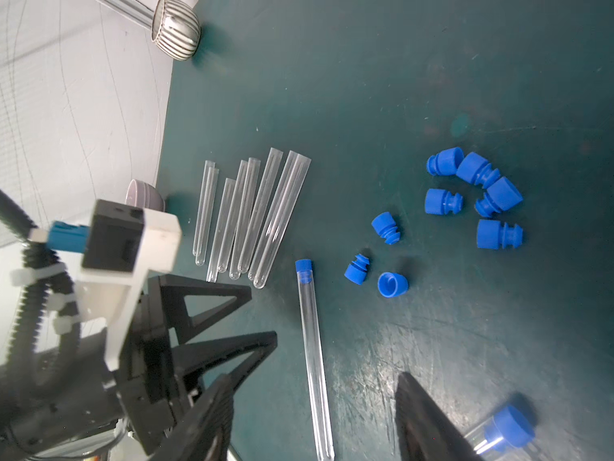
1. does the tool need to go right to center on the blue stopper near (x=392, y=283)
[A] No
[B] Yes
[B] Yes
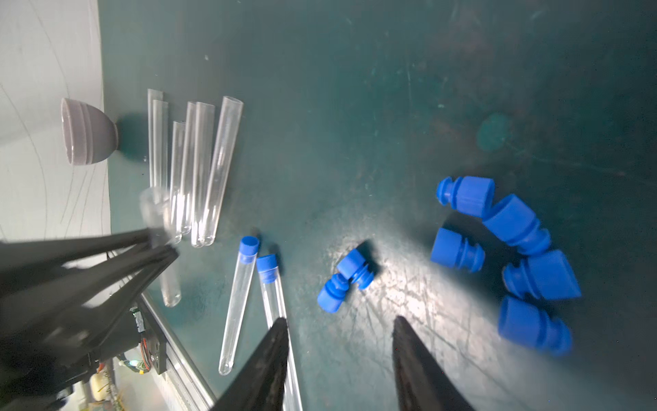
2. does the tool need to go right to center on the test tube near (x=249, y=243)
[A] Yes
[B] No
[B] No
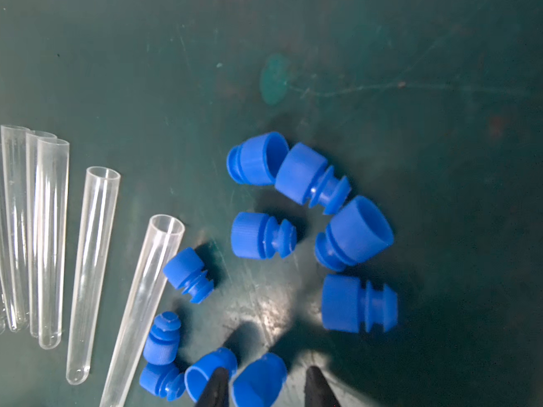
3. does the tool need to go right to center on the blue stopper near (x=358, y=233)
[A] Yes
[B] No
[A] Yes
